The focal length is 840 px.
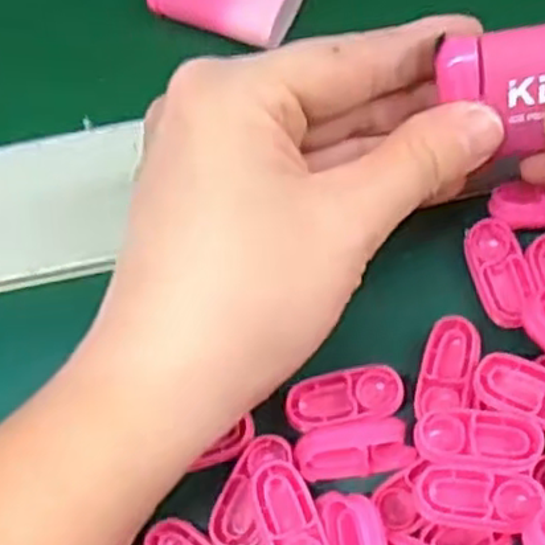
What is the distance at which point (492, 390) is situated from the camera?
229 mm

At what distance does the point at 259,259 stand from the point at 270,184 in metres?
0.018

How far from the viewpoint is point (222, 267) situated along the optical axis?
0.604ft

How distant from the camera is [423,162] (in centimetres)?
20.6

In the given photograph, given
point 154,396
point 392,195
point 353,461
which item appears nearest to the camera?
point 154,396

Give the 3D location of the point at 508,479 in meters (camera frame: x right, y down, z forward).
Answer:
(0.062, 0.055, 0.216)

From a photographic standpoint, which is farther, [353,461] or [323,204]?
[353,461]

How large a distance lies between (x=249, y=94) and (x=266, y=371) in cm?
6.3

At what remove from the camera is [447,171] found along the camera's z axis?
0.211 meters

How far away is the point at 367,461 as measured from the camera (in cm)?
23.4

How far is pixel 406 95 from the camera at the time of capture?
0.228m

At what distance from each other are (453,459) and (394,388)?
0.095 feet

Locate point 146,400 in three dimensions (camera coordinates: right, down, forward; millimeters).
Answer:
(-26, 27, 177)

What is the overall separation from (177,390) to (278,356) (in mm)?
25

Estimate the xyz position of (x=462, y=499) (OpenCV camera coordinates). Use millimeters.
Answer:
(51, 60, 218)

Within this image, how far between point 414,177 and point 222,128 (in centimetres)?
4.8

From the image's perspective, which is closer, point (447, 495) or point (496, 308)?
point (447, 495)

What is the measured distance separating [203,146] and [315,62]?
0.116 feet

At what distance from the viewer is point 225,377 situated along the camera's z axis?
18.4cm

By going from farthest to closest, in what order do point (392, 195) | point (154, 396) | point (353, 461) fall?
point (353, 461) > point (392, 195) > point (154, 396)

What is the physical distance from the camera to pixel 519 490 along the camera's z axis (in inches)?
8.50

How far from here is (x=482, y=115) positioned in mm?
209

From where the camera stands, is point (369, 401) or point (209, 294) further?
point (369, 401)
